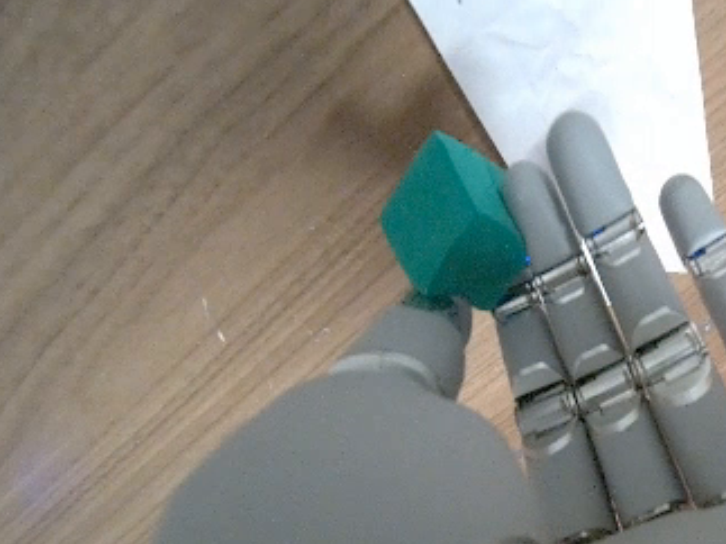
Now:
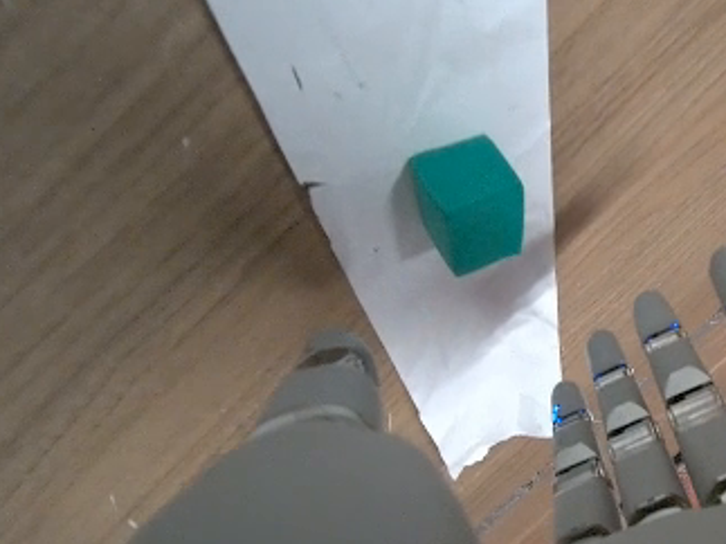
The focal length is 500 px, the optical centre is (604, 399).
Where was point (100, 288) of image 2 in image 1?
[204, 39]
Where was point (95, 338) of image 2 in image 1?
[197, 101]
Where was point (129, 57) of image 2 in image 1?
out of view
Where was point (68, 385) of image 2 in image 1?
[170, 153]
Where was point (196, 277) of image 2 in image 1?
[297, 50]
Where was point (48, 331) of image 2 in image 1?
[154, 80]
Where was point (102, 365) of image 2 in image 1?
[202, 137]
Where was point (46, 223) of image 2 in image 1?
out of view
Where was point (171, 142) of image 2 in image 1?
out of view
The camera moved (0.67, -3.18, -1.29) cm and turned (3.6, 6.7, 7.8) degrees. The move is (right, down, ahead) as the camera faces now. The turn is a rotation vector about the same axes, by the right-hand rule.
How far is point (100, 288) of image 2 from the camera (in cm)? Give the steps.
Same point in image 1: (204, 39)
Lens distortion: small, but non-square pixels can throw off triangulation
Depth: about 12.4 cm
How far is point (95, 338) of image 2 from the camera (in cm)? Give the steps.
Same point in image 1: (197, 101)
Lens distortion: small, but non-square pixels can throw off triangulation
Depth: about 13.1 cm
